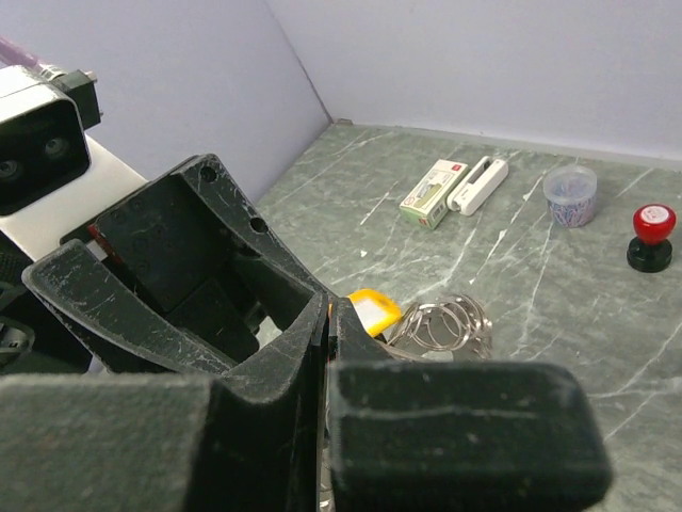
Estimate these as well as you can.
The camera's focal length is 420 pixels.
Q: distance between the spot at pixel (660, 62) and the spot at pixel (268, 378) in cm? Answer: 59.6
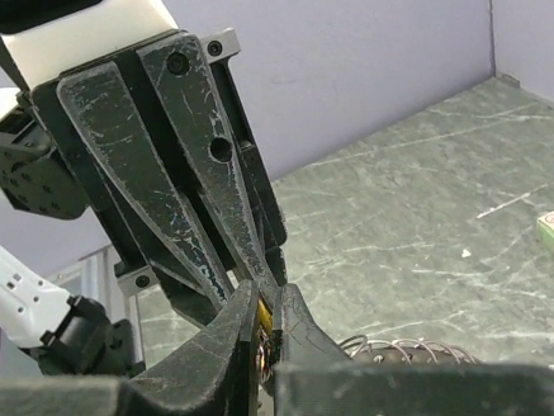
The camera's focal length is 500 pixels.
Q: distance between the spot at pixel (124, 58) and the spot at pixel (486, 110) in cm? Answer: 77.0
